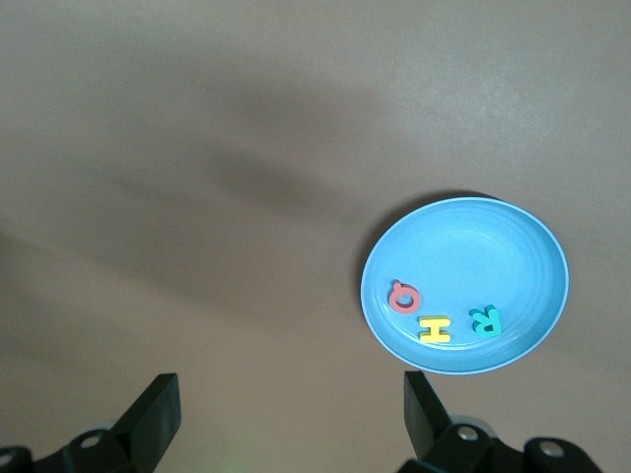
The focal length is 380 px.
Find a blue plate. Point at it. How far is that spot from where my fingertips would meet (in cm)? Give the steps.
Where the fingertips would meet: pixel (292, 376), depth ≈ 16.4 cm
Blue plate: pixel (474, 265), depth ≈ 38.3 cm
Ahead = object depth − fingertip depth = 38.3 − 16.4 = 21.9 cm
Right of the fingertips ≈ 16.9 cm
Down from the fingertips ≈ -3.2 cm
Straight-line distance = √(ahead² + right² + down²) = √(21.9² + 16.9² + (-3.2)²) = 27.8 cm
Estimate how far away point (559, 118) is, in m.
0.333
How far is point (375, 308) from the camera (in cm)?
40.4
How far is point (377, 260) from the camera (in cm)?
38.4
